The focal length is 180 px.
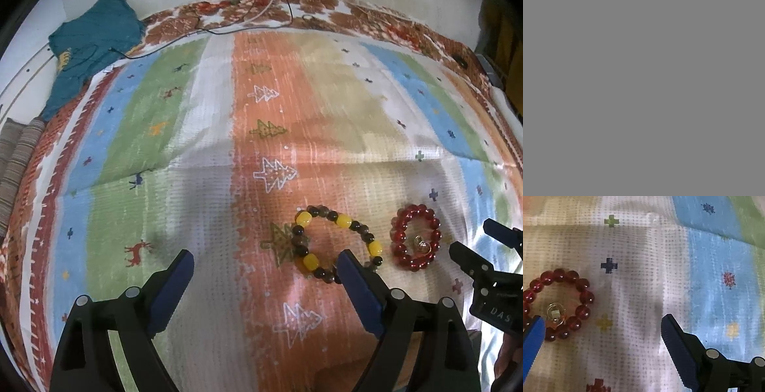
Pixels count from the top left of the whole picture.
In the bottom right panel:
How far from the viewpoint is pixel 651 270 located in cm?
17.7

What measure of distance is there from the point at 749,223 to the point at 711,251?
136 millimetres

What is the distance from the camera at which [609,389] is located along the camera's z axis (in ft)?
0.442

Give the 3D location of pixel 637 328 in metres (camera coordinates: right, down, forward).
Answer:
(-0.005, 0.031, 0.159)

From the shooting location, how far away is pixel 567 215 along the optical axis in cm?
17.9

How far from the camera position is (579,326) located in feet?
0.486

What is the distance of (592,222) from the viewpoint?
0.597 ft

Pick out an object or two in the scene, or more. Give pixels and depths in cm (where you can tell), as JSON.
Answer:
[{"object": "red bracelet", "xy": [585, 297]}, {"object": "small gold charm", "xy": [555, 311], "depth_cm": 14.8}]

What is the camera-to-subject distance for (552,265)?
0.524 feet

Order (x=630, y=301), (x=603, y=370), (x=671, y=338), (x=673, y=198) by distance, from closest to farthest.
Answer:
(x=671, y=338) < (x=603, y=370) < (x=630, y=301) < (x=673, y=198)

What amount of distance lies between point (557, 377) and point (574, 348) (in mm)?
32

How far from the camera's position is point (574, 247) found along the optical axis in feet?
0.557

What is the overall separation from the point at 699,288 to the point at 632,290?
7.1cm

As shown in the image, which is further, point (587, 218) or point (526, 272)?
point (587, 218)

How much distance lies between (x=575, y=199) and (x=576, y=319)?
0.146 meters

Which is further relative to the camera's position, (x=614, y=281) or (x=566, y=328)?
(x=614, y=281)

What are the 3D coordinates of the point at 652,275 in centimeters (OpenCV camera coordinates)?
(0.8, -1.8, 17.6)

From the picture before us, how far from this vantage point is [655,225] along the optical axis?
192mm
